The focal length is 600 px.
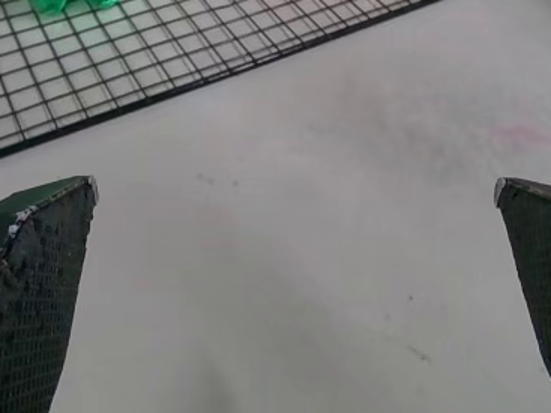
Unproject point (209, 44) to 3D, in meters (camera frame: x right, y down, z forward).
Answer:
(-0.031, -0.077, 0.274)

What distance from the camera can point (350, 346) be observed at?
0.20m

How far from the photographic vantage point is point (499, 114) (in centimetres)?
26.1

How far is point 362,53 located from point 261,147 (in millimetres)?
76

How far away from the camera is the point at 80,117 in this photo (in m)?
0.24

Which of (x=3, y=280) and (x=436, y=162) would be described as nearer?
(x=3, y=280)

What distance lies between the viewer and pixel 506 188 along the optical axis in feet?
0.35

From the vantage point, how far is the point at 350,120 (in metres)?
0.25

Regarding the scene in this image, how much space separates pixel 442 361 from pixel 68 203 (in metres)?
0.14

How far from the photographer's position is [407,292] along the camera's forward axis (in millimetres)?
209

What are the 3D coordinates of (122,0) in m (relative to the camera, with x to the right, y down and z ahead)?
(-0.078, -0.105, 0.291)

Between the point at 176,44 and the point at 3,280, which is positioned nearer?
the point at 3,280

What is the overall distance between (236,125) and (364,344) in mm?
103

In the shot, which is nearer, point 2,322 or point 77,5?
point 2,322

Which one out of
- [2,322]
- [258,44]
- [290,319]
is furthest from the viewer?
[258,44]

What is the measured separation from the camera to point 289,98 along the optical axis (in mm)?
257

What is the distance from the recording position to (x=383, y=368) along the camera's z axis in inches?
7.60

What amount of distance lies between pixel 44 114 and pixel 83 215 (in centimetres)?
16.5

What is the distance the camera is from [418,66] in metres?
0.27

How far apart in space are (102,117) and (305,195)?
0.299 feet

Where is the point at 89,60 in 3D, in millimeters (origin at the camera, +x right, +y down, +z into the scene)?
(-86, -67, 264)

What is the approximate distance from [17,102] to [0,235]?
0.649ft

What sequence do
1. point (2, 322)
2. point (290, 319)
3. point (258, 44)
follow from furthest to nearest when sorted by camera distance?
point (258, 44), point (290, 319), point (2, 322)
